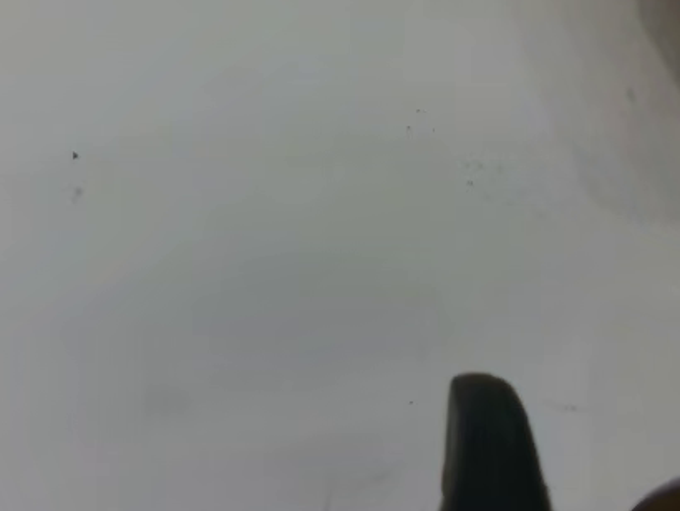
- In this picture, how far from the camera is the surface at x=393, y=374? Round it.
- 44 centimeters
- From the camera, how far is the surface at x=536, y=350? Round it.
- 44 centimeters
- The surface at x=72, y=259 is how far from the surface at x=662, y=29? Round it.
- 31 centimeters
- 30 centimeters — is the surface at x=662, y=29 closer than that to the camera?
- no
